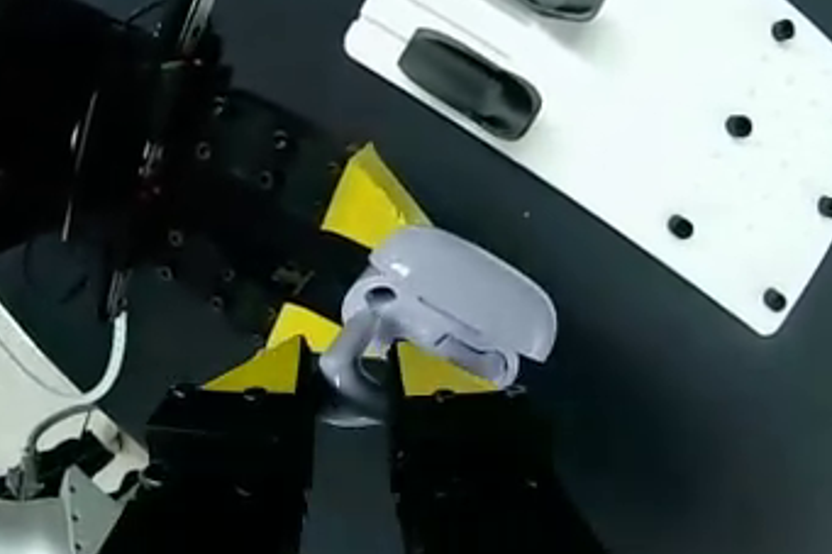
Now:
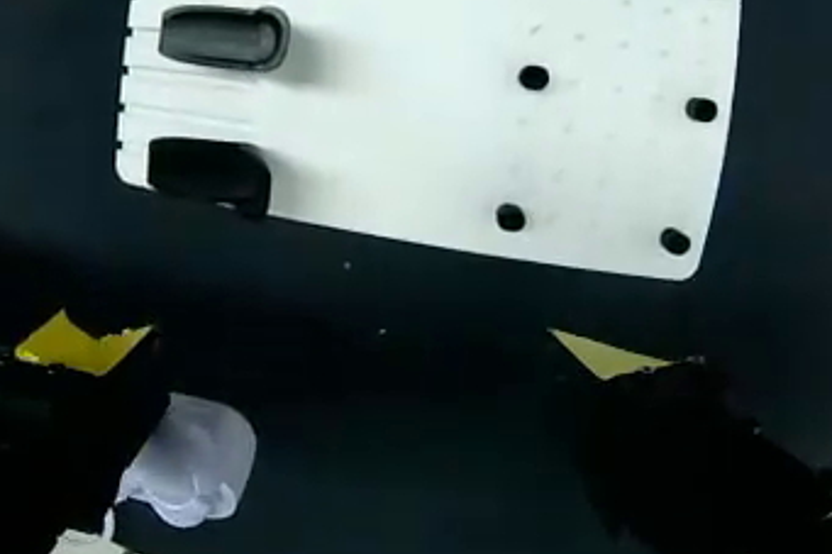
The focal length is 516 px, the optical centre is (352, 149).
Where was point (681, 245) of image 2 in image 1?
[778, 305]
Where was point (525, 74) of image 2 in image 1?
[734, 121]
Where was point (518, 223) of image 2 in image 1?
[685, 234]
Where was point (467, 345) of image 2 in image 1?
[588, 323]
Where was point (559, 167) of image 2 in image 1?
[725, 203]
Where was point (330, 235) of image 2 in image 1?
[525, 179]
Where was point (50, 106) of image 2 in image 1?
out of view
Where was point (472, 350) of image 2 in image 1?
[590, 329]
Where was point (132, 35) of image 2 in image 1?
out of view
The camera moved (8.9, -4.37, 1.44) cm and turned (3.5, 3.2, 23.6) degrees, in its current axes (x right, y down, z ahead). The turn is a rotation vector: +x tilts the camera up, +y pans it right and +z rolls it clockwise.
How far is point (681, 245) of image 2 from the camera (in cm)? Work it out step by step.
In image 1: (778, 305)
Lens distortion: too large to triangulate
Depth by eye ≈ 19.4 cm
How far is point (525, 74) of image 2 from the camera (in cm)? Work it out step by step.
In image 1: (734, 121)
Lens distortion: too large to triangulate
Depth by eye ≈ 20.3 cm
